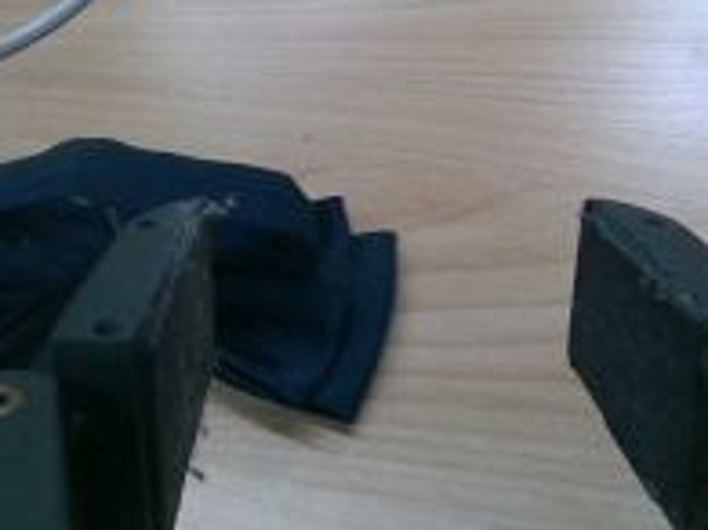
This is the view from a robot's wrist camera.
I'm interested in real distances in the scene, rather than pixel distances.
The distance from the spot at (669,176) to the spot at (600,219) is eleven centimetres.
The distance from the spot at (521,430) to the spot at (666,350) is eight centimetres.
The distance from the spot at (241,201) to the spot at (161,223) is seven centimetres.
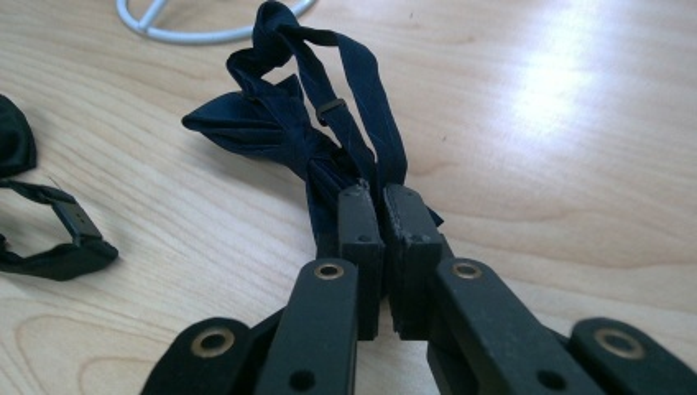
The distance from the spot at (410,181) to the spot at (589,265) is seven centimetres.
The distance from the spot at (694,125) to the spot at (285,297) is twenty centimetres.
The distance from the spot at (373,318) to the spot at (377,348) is four centimetres.
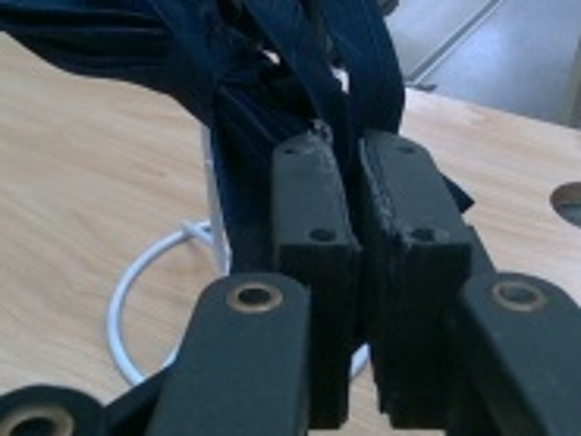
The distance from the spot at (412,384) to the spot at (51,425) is four centimetres.
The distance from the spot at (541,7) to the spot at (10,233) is two hundred sixteen centimetres.
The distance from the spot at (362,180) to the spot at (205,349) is four centimetres.
